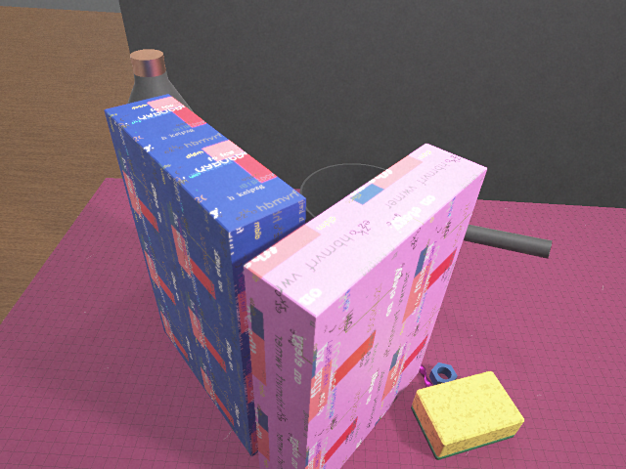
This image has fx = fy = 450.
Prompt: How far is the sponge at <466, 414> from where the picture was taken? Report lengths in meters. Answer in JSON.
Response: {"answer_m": 0.457}

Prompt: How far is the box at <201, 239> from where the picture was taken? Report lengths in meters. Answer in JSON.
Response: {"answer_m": 0.306}

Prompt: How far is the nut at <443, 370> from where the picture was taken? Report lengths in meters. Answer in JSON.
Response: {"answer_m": 0.530}

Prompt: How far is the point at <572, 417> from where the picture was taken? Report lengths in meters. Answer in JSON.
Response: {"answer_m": 0.498}

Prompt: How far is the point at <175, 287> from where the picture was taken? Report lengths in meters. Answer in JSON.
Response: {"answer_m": 0.422}

